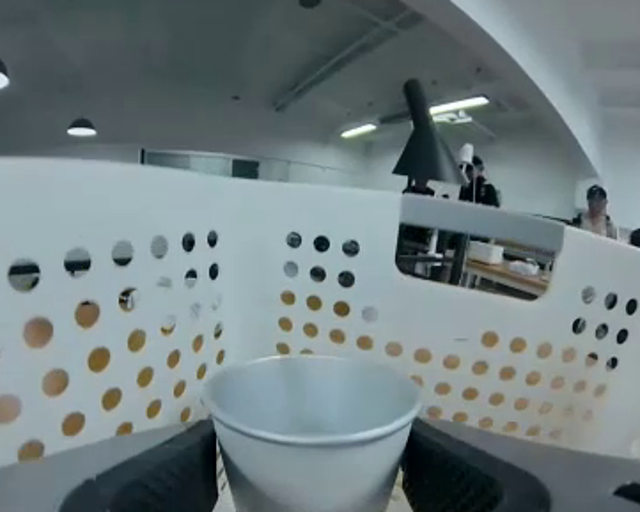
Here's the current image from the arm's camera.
Q: The surface at (197, 330) vs the surface at (165, 110): is the first one farther from the camera?
[A] Yes
[B] No
A: [B] No
Q: I want to know how far the cup seen at (312, 410) is from the camera.
[A] 133 millimetres
[B] 94 millimetres
A: [B] 94 millimetres
Q: which of the surface at (163, 358) and the surface at (132, 137) does the camera see from farther away
[A] the surface at (132, 137)
[B] the surface at (163, 358)
A: [A] the surface at (132, 137)
Q: how far the surface at (458, 62) from the cup seen at (312, 410)
[A] 4561 millimetres
[B] 961 millimetres
[C] 1615 millimetres
[D] 2714 millimetres
A: [A] 4561 millimetres
Q: From the surface at (197, 330), how far is the surface at (165, 110)?
[A] 5763 millimetres
[B] 3677 millimetres
A: [A] 5763 millimetres
Q: Give an estimate of the distance between the surface at (132, 137) and the surface at (210, 429).
[A] 5918 millimetres
[B] 12499 millimetres
[C] 2802 millimetres
A: [A] 5918 millimetres
